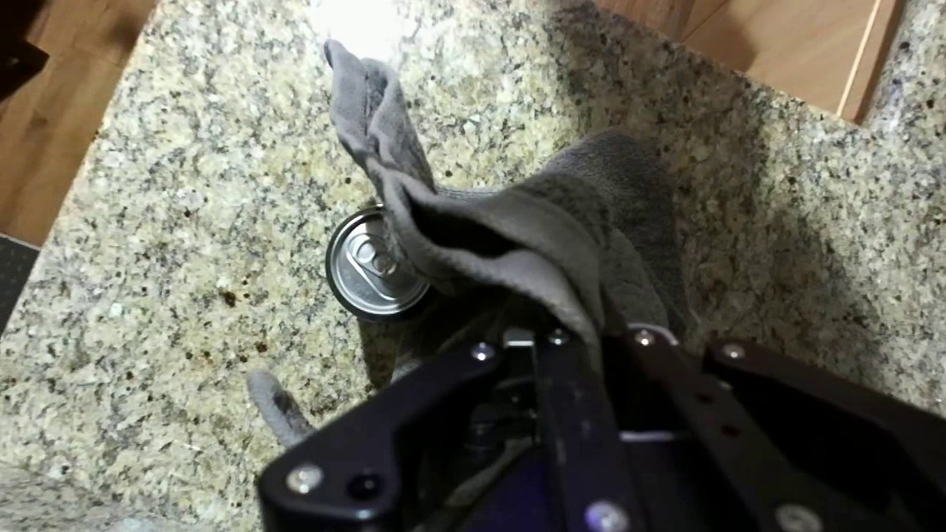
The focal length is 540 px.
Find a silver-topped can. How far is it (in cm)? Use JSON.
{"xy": [379, 289], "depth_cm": 28.1}
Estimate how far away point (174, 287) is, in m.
0.38
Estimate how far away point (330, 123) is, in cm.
40.0
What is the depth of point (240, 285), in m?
0.39
